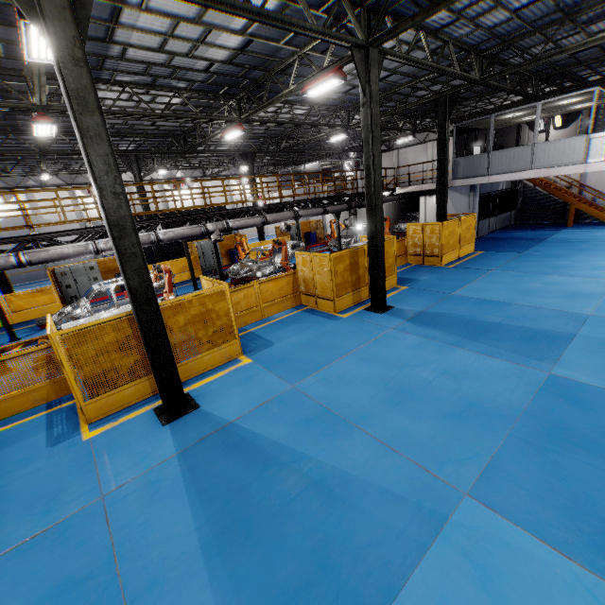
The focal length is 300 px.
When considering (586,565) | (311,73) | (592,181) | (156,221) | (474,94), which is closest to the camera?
(586,565)

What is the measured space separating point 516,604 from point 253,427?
4.39m

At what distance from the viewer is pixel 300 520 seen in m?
4.21

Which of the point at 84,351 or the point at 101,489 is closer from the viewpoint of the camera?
the point at 101,489

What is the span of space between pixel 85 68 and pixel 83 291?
16683mm

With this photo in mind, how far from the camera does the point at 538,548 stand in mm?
3555

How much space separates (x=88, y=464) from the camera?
5680 mm

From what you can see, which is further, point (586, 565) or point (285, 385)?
point (285, 385)

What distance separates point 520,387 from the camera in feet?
20.5

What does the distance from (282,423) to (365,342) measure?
3821mm

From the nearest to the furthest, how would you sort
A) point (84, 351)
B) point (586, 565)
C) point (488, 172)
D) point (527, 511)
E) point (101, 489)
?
point (586, 565), point (527, 511), point (101, 489), point (84, 351), point (488, 172)

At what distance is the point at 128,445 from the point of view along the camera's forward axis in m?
6.03

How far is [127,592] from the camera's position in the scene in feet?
12.0

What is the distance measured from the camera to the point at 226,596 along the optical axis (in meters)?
3.49

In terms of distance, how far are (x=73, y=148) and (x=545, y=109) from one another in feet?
92.6

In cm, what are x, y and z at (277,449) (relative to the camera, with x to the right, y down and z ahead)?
(-45, 266, 547)

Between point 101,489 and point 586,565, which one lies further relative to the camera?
point 101,489

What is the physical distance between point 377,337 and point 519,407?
13.0 feet

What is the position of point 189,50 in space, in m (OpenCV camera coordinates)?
(-3.67, -8.18, 9.83)

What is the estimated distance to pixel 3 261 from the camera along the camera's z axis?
9.05 metres

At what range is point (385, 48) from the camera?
9.15m

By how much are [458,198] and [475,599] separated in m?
21.5

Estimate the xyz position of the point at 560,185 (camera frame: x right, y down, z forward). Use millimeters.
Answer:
(20025, -9076, 23516)
